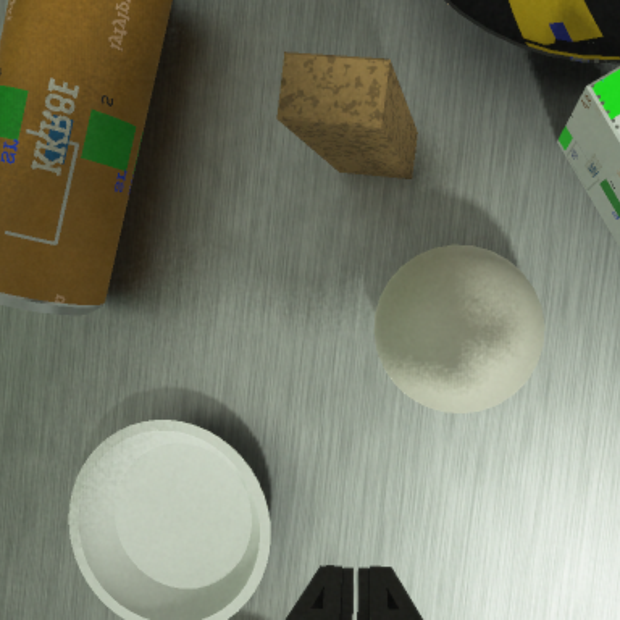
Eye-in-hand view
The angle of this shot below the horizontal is 75 degrees.
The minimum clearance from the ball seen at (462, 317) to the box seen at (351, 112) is 3.0 centimetres.
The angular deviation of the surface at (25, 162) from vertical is 77 degrees.
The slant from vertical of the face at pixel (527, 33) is 41 degrees.
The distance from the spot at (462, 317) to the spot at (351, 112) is 6.7 centimetres.
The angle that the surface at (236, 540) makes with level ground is 0 degrees.
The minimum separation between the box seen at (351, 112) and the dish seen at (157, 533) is 11.1 centimetres.
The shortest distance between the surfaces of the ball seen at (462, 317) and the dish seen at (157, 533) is 6.7 centimetres.
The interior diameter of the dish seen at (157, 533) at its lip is 7.6 centimetres.
